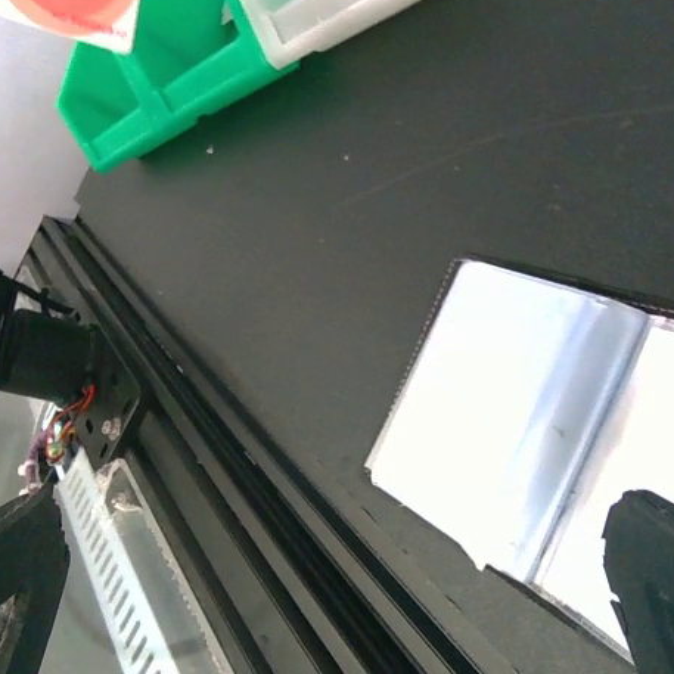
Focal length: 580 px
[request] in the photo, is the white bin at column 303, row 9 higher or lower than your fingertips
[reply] higher
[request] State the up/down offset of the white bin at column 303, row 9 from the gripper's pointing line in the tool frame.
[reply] 8.8 cm up
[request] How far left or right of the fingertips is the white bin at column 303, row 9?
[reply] 1.7 cm left
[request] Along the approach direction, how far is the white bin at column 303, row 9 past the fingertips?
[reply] 28.8 cm
